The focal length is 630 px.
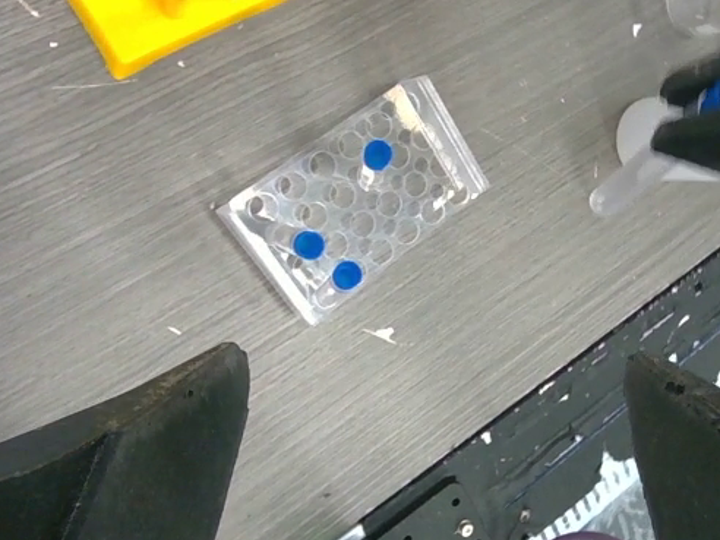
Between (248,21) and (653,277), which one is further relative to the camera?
(653,277)

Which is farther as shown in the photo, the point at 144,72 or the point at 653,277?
the point at 653,277

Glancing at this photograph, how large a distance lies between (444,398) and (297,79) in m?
0.219

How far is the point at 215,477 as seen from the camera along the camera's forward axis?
13.1 centimetres

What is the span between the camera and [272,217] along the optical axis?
355 mm

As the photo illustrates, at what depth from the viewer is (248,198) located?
1.142 feet

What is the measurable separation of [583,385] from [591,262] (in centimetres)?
9.3

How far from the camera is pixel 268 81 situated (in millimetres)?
351

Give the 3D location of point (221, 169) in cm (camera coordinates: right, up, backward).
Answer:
(-7.2, 5.4, -34.9)

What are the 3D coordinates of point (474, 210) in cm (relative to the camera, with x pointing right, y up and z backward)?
(7.5, 3.9, -40.6)

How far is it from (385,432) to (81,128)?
242 millimetres

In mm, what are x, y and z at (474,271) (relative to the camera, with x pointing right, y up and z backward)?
(76, -1, -411)

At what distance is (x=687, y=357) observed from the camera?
486mm

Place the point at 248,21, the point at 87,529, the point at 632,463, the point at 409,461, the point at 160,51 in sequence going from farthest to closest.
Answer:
1. the point at 632,463
2. the point at 409,461
3. the point at 248,21
4. the point at 160,51
5. the point at 87,529

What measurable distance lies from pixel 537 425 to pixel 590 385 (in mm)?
53

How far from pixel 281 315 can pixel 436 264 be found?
0.102 metres

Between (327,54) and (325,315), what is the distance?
148mm

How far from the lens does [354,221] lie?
1.194 ft

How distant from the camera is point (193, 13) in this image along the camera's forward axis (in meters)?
0.320

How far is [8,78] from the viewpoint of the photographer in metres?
0.312

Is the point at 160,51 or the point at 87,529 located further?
the point at 160,51

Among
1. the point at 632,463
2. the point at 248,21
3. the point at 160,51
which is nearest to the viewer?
the point at 160,51

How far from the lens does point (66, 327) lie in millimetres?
335
